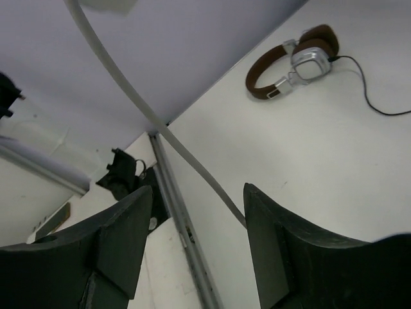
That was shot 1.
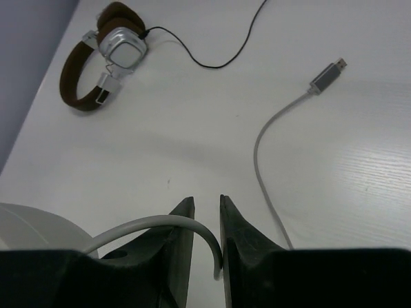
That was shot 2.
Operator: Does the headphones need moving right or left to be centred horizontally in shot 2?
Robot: right
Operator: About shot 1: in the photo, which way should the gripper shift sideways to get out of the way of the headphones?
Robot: left
